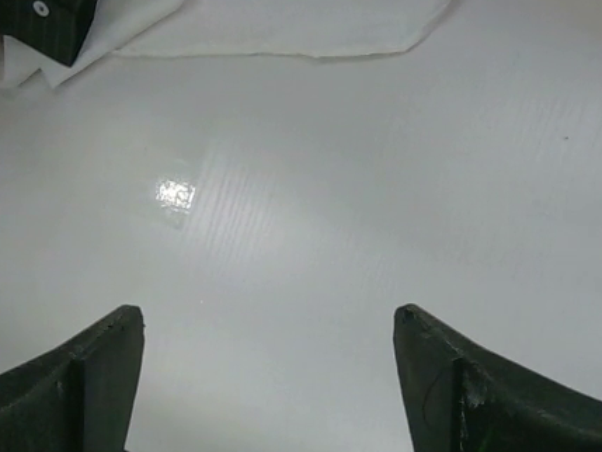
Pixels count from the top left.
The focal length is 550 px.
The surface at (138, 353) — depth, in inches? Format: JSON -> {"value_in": 5.6}
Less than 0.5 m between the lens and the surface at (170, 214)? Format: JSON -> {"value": true}
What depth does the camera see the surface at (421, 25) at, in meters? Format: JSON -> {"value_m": 0.369}
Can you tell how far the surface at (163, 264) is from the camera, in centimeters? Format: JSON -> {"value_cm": 39.9}
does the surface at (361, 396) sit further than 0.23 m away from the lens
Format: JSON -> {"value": true}
